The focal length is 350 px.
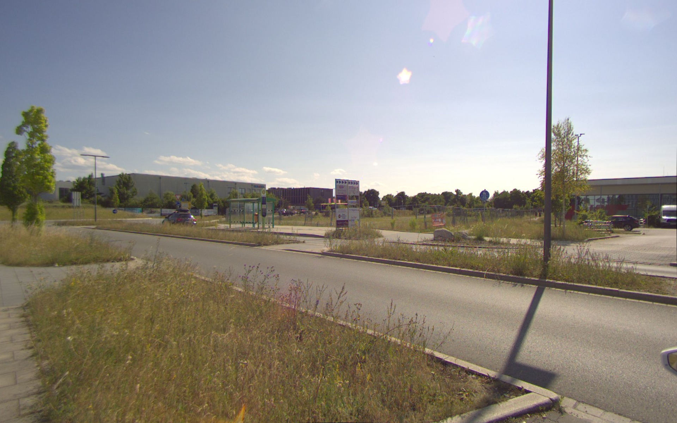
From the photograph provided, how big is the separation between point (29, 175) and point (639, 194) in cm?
6852

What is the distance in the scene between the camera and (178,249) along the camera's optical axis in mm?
13100

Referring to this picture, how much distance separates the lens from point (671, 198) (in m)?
49.3

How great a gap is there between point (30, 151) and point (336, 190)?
48.8ft

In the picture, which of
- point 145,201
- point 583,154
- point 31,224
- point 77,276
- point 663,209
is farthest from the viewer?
point 145,201

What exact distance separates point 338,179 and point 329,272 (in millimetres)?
13749

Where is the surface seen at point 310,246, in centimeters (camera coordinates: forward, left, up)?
(1263, 112, -115)

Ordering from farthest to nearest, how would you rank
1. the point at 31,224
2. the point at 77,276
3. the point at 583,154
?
the point at 583,154
the point at 31,224
the point at 77,276

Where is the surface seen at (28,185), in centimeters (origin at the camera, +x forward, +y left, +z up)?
(1533, 1379, 120)

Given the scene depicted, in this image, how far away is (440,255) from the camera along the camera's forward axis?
9635mm

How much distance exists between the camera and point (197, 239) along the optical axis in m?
17.5

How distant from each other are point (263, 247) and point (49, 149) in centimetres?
1184

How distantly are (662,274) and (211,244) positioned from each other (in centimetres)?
1455

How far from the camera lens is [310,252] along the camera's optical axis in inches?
466

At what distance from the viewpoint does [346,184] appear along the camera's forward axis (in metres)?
22.2

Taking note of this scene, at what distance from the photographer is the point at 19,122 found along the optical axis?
15129 mm

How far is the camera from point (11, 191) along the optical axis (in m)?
22.9

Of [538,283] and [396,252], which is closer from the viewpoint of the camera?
[538,283]

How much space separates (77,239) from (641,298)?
50.3 feet

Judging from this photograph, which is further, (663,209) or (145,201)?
(145,201)

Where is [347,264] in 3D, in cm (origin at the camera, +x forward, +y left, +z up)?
(928, -17, -129)

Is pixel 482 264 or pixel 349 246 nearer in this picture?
pixel 482 264

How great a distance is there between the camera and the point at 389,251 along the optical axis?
10.3 metres
